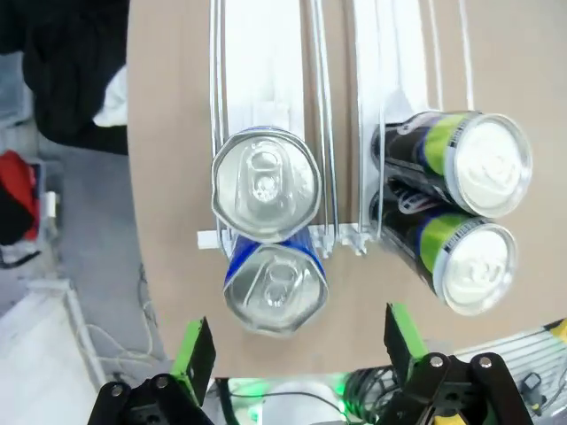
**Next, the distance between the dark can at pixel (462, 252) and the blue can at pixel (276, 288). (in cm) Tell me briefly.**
Just about 10cm.

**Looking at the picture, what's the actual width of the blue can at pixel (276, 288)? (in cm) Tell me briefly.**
Maybe 5cm.

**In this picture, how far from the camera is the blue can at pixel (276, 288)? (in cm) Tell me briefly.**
Somewhere near 16cm.

